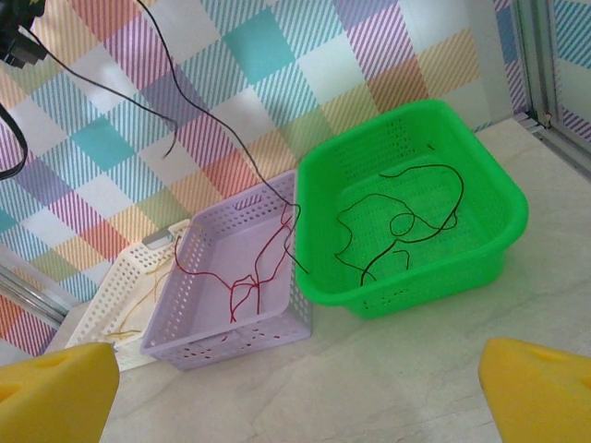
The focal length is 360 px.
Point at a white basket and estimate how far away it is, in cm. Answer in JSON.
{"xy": [127, 281], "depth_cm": 81.6}
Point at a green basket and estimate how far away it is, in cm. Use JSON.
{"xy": [423, 134], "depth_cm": 63.2}
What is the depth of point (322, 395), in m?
0.429
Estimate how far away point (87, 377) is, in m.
0.083
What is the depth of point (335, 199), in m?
0.683
